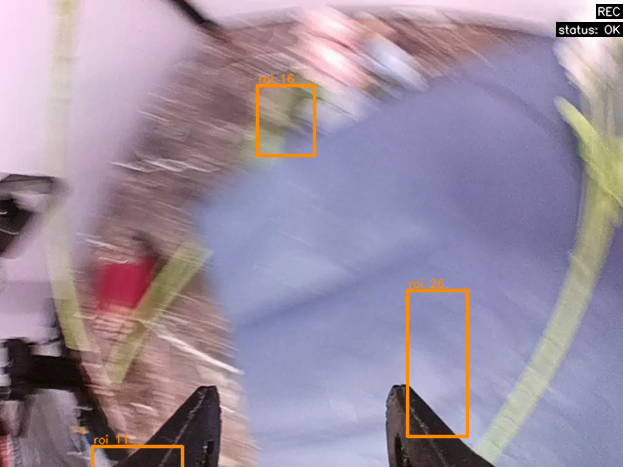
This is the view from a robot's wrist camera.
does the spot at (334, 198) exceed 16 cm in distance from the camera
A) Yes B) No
A
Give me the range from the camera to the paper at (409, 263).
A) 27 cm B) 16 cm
A
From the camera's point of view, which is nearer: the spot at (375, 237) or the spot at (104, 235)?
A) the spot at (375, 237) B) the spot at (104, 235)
A
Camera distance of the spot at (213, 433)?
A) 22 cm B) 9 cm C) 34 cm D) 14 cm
B
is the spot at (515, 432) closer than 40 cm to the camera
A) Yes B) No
A
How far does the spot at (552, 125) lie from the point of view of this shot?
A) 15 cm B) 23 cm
B
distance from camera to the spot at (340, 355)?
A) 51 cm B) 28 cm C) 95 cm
B
